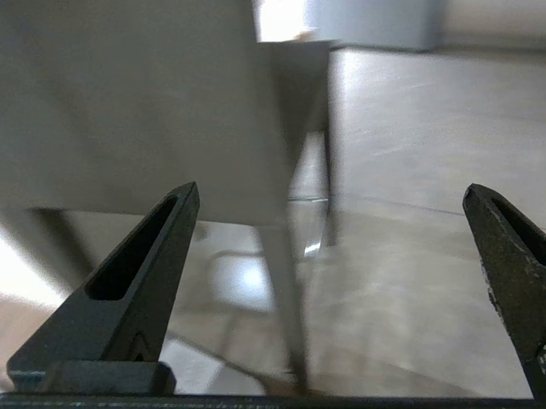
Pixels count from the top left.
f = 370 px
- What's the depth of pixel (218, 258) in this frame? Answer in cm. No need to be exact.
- 103 centimeters
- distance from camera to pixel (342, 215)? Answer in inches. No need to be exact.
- 43 inches
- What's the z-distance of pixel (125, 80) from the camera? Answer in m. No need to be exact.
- 0.29 meters
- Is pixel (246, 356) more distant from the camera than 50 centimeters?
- yep
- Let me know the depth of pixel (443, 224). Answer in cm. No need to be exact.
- 101 centimeters
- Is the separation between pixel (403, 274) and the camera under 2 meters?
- yep
